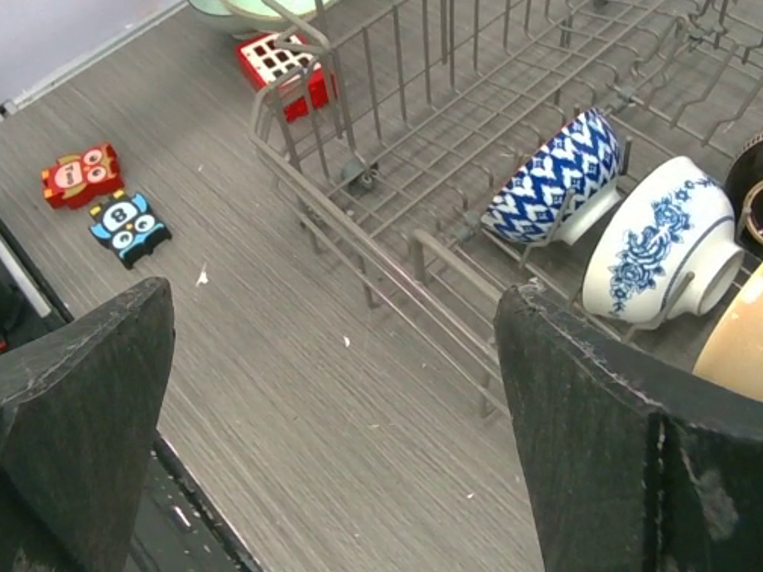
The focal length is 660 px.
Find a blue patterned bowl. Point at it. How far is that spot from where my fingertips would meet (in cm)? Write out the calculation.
Where the fingertips would meet: at (332, 299), depth: about 14.9 cm
Blue patterned bowl: at (554, 177), depth: about 42.0 cm
Ahead = object depth - fingertip depth = 42.0 - 14.9 = 27.1 cm
Right of the fingertips: about 13.7 cm
Down from the fingertips: about -4.5 cm
Total distance = sqrt(ahead^2 + right^2 + down^2) = sqrt(27.1^2 + 13.7^2 + (-4.5)^2) = 30.7 cm
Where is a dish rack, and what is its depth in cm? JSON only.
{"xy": [560, 44], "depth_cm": 65.2}
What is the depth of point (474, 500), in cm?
42.5
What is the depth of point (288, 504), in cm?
43.8
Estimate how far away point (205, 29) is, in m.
0.737
